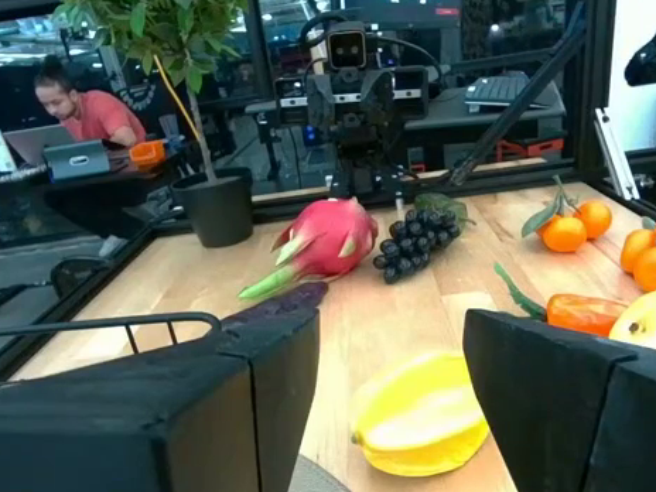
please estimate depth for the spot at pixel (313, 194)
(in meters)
Looks like 0.896 meters.
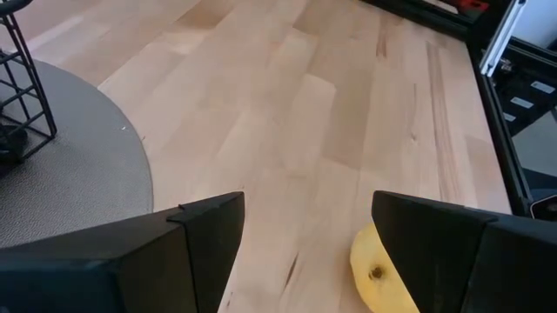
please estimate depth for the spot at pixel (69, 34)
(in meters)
Looks like 0.344 meters.
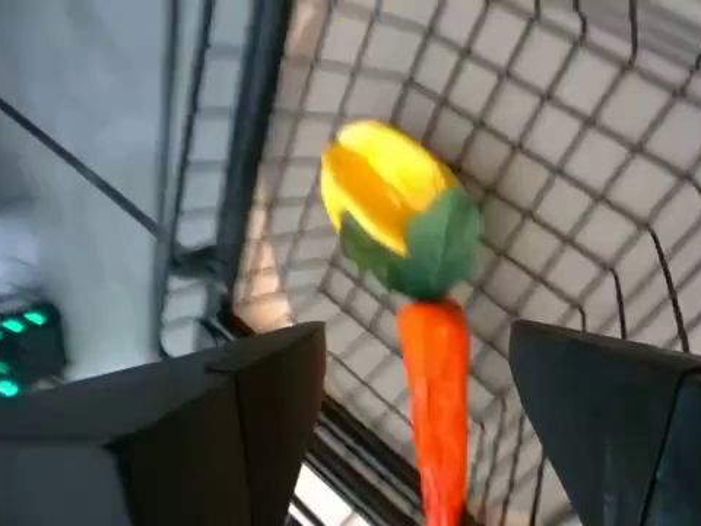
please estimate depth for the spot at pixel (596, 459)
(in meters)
Looks like 0.077 meters.
